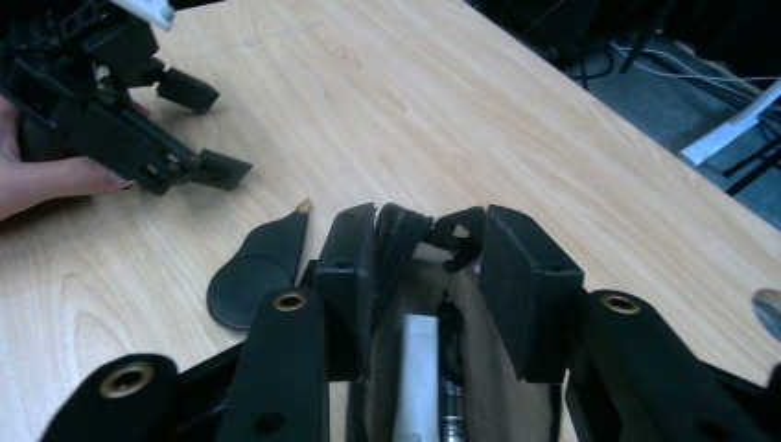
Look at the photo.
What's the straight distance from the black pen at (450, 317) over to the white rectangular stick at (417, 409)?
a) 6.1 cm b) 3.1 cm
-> a
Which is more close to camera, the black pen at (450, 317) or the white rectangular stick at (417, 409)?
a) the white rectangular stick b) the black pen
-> a
